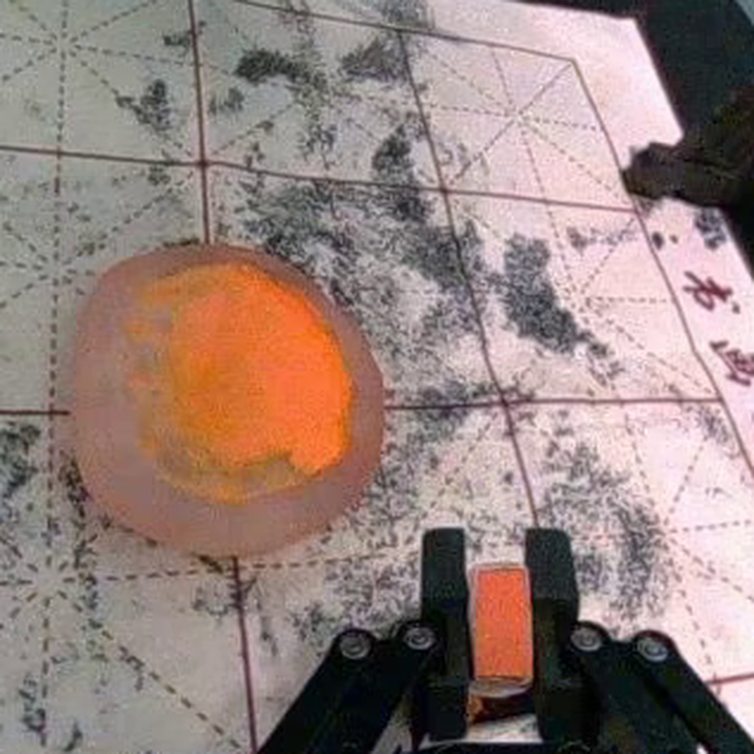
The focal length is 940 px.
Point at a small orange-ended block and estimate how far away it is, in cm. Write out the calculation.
Pixel: (500, 588)
Opposite edges: (499, 564), (504, 695)
Apparent size = √((504 − 499)² + (695 − 564)²) = 131 px
Physical size ≈ 2.0 cm
Depth = focal length × physical size ÷ apparent size = 940 × 2.0 ÷ 131 = 14.4 cm
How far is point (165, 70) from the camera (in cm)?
36.6
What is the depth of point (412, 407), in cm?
32.0
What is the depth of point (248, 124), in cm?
36.8
